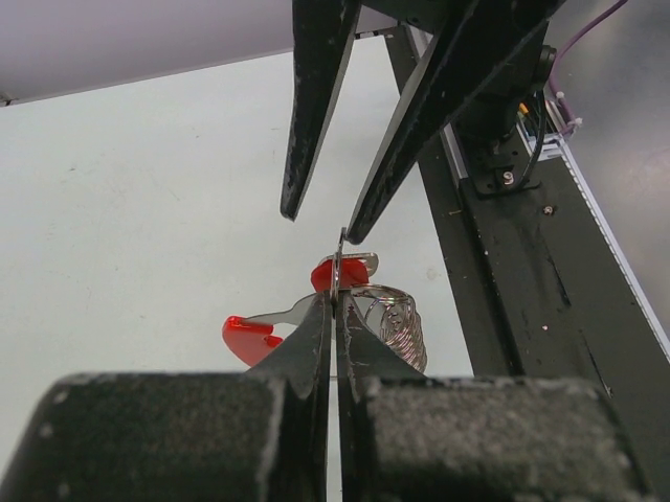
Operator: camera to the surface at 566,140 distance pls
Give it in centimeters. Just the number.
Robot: 47.7
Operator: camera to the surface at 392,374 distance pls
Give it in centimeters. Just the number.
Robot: 7.9
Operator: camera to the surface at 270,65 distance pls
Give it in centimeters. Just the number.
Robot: 61.9
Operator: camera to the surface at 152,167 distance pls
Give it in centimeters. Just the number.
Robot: 54.4
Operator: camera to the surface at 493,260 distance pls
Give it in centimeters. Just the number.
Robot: 41.4
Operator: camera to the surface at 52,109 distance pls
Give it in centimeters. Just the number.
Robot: 63.3
